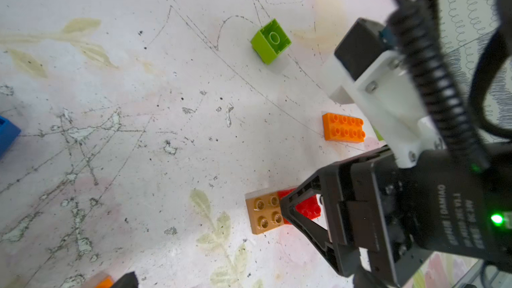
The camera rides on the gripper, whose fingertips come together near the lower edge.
Operator: How far does the hand have to reach forward to get level with the green square near x=270, y=41, in cm? Answer in a sentence.
Robot: The approach-axis offset between the TCP and the green square near x=270, y=41 is 20.9 centimeters.
Operator: Tell me whether the orange brick near x=342, y=127 sits left of the fingers.
Robot: No.
Operator: what's the side-to-side gap from the fingers to the green square near x=270, y=41
(Unit: cm) Answer in a sentence.
Robot: In the left-right direction, the green square near x=270, y=41 is displaced from the claw by 2.6 centimeters to the right.
Operator: How far forward of the tool tip is the orange brick near x=342, y=127, along the tool axis, in cm? Answer in a sentence.
Robot: The approach-axis offset between the TCP and the orange brick near x=342, y=127 is 21.5 centimeters.
